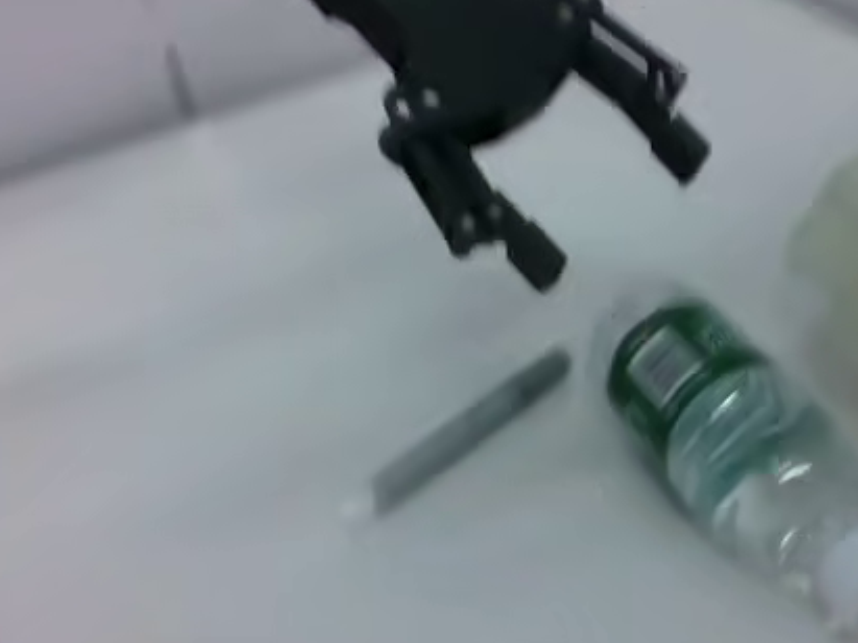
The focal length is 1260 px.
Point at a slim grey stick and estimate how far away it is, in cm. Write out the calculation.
Location: (449, 445)
Opposite edges: (354, 516), (568, 356)
Apparent span = sqrt((568 - 354)^2 + (516 - 356)^2) = 267 px
True span: about 12.0 cm
Distance from the camera = focal length * true span / apparent span = 1260 * 12.0 / 267 = 56.6 cm
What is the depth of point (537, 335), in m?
0.606
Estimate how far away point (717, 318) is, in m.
0.495
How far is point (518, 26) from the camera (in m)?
0.432
